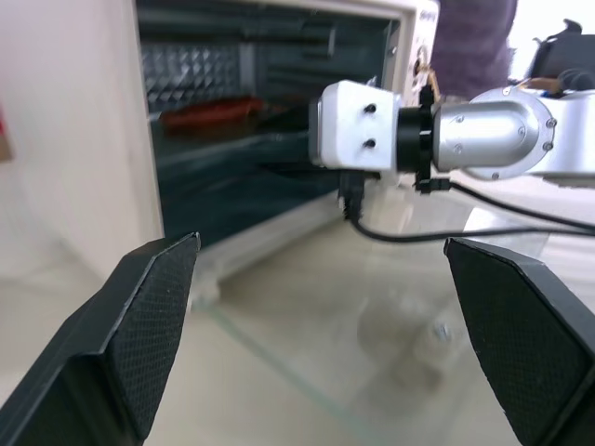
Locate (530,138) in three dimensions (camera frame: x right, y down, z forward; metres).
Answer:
(0.134, -0.050, 0.209)

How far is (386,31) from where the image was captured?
0.32m

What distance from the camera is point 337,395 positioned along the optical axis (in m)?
0.21

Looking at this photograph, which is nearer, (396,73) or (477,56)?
(396,73)

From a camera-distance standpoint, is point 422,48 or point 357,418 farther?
point 422,48

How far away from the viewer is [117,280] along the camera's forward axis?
0.228 feet

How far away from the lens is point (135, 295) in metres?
0.07

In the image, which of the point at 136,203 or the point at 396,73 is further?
the point at 396,73

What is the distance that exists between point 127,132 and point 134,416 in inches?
5.60

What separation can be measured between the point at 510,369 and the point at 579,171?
0.633ft

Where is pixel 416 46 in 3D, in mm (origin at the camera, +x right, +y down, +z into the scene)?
(108, -161, 328)

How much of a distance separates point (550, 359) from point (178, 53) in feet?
1.45

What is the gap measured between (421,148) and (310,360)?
15.0 centimetres

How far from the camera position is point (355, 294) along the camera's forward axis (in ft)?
0.94

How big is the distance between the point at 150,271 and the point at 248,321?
19.6cm

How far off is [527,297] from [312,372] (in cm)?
17.7

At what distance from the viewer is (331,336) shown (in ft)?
0.82

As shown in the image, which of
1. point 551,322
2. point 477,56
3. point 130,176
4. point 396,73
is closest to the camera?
point 551,322

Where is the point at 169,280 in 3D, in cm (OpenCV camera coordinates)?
(-2.8, 1.2, 8.0)

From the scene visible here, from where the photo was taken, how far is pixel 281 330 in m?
0.25

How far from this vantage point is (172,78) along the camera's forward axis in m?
0.42

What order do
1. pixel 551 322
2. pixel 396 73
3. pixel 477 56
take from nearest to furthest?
1. pixel 551 322
2. pixel 396 73
3. pixel 477 56

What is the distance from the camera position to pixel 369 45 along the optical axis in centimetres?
34.1
